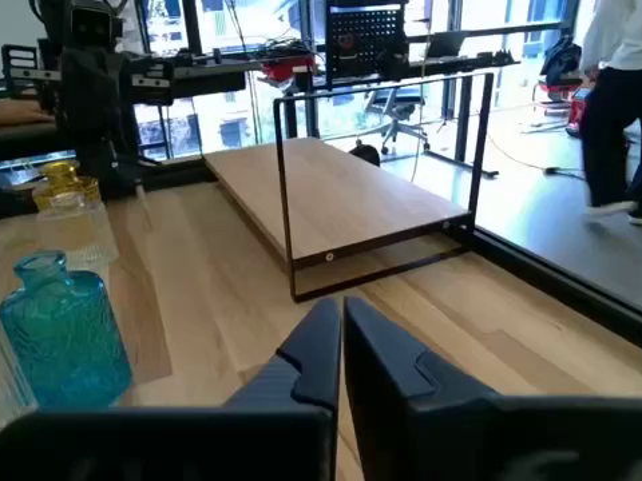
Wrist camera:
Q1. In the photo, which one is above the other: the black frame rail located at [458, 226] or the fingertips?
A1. The black frame rail located at [458, 226].

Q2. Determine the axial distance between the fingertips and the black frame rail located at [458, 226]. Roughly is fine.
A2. 14in.

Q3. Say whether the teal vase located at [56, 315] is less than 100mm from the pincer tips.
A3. No.

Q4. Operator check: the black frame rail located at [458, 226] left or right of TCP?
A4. Right.

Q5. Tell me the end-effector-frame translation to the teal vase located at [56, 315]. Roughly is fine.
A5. 6in to the left, then 3in down, then 5in forward.

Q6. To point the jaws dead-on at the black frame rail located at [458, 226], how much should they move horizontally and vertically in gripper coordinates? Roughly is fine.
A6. 6in to the right, then 4in down.

